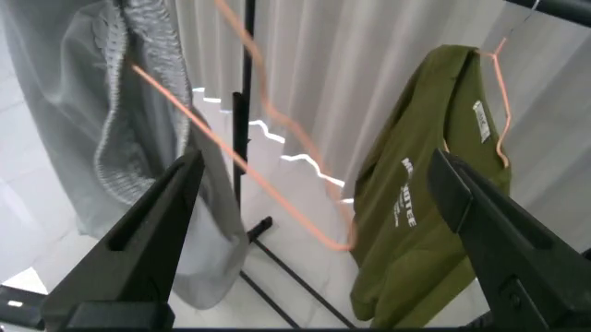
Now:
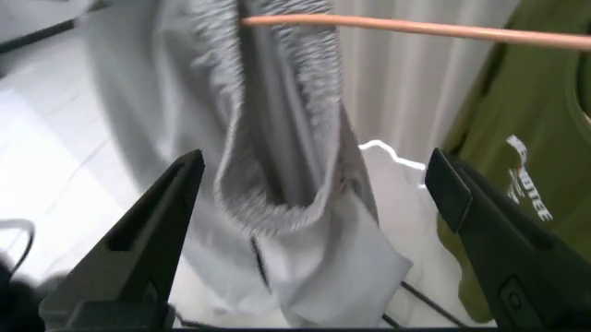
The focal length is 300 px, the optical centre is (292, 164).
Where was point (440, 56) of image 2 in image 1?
[368, 87]
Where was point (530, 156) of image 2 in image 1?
[413, 174]
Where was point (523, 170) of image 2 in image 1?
[406, 185]
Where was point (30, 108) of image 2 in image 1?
out of view
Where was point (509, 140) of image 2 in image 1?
[403, 162]
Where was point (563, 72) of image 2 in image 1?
[440, 111]
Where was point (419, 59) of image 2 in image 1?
[350, 86]
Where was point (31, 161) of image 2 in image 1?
out of view
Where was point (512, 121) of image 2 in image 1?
[406, 146]
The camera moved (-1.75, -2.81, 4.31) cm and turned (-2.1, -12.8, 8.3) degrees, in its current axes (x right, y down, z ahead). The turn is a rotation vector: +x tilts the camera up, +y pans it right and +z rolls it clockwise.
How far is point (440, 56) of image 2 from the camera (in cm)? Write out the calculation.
Same point in image 1: (368, 87)
Lens distortion: small
Corrected for the turn = (368, 87) rotated by (2.1, 12.8, -8.3) degrees = (432, 52)
Shift in x = 432 - 440 = -8 px, too small to triangulate
Estimated depth ≈ 106.7 cm
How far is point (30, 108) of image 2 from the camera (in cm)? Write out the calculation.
Same point in image 1: out of view, so can't triangulate
Estimated depth ≈ 228.5 cm
